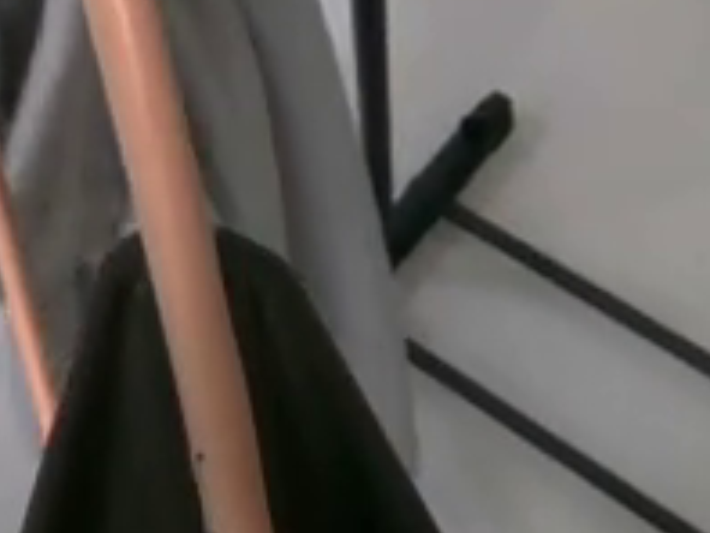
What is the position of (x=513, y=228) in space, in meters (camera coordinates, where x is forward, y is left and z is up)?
(1.234, -0.150, 0.037)

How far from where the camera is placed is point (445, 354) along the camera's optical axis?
3.852ft

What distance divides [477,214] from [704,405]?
10.73 inches

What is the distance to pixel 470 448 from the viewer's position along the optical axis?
1.13m

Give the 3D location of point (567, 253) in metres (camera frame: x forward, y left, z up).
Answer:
(1.220, -0.199, 0.012)

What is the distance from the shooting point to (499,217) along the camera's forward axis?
1.24 meters

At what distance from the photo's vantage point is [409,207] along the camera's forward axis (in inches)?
47.31

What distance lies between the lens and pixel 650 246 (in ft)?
4.00

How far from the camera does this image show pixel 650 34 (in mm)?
1320

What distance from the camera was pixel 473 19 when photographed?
4.406 ft

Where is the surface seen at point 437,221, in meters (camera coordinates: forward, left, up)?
(1.232, -0.076, 0.045)

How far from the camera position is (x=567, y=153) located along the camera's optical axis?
1.27 metres

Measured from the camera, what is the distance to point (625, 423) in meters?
1.14
